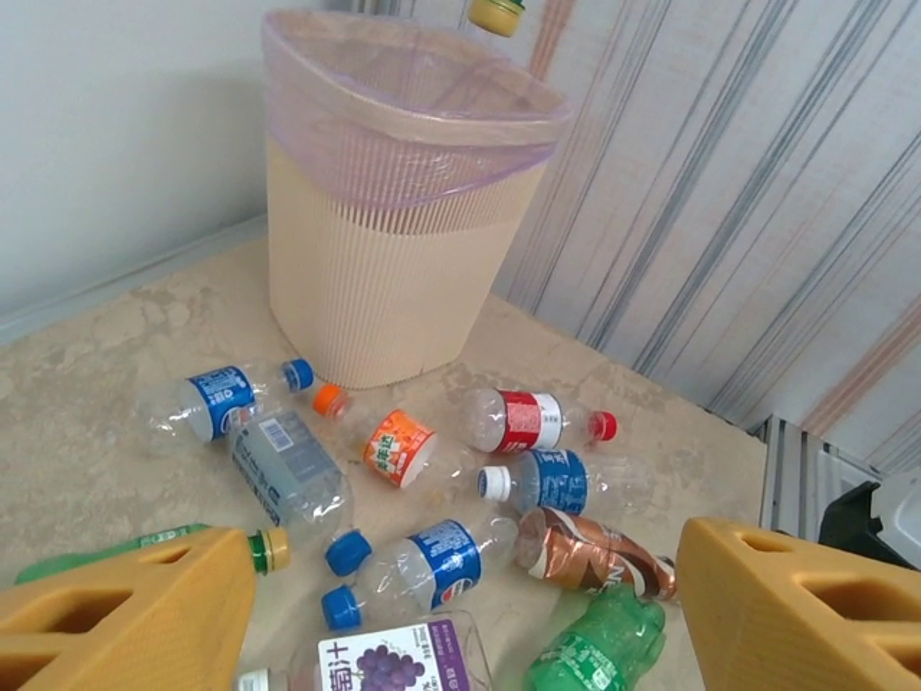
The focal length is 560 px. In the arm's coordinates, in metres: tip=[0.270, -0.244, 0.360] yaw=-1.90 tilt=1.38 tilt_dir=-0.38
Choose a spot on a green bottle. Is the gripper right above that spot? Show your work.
Green bottle: pixel (615, 641)
Where the gripper would land: below the image
Error right in the image ≈ 0.185 m
Error up in the image ≈ 0.132 m
Image right, in the arm's axes = (cos(yaw), sin(yaw)) = (cos(-1.90), sin(-1.90)) = (-0.323, -0.946)
Image up, in the arm's axes = (-sin(yaw), cos(yaw)) = (0.946, -0.323)
Move = error right × image right + error up × image up = 0.185 × (-0.323, -0.946) + 0.132 × (0.946, -0.323) = (0.065, -0.218) m
Goal = tip + move = (0.270, -0.244) + (0.065, -0.218) = (0.335, -0.462) m
Distance to move = √(0.065² + (-0.218)²) = 0.227 m
Lined up (within 0.02 m)? 0.227 ≥ 0.02, so no
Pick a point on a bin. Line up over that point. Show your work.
Bin: pixel (410, 144)
Where the gripper would land: below the image
Error right in the image ≈ -0.023 m
Error up in the image ≈ 0.360 m
Image right, in the arm's axes = (cos(yaw), sin(yaw)) = (cos(-1.90), sin(-1.90)) = (-0.323, -0.946)
Image up, in the arm's axes = (-sin(yaw), cos(yaw)) = (0.946, -0.323)
Move = error right × image right + error up × image up = -0.023 × (-0.323, -0.946) + 0.360 × (0.946, -0.323) = (0.348, -0.095) m
Goal = tip + move = (0.270, -0.244) + (0.348, -0.095) = (0.618, -0.339) m
Distance to move = √(0.348² + (-0.095)²) = 0.361 m
Lined up before moving (within 0.02 m)? 0.361 ≥ 0.02, so no
